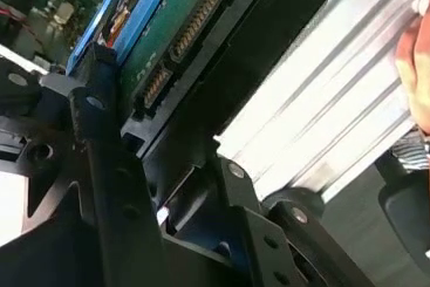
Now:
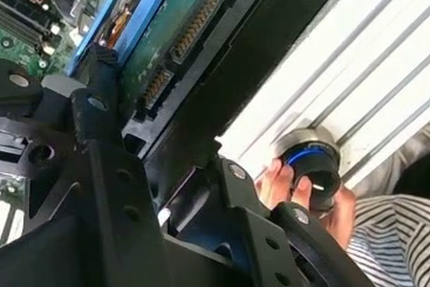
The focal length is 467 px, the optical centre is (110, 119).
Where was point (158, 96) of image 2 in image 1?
moved
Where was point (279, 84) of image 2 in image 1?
out of view
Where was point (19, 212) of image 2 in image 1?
hidden
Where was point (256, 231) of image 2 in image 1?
on the gripper
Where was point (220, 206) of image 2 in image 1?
on the gripper
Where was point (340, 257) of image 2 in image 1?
on the gripper
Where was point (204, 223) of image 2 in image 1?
on the gripper
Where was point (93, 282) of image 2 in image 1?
on the gripper
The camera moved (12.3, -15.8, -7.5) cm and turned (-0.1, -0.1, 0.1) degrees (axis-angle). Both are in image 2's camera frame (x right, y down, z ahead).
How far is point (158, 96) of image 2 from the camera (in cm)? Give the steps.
Same point in image 1: it moved, so can't triangulate
Depth ≈ 12.9 cm
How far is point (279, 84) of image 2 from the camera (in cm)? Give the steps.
Same point in image 1: out of view, so can't triangulate
Depth ≈ 46.9 cm
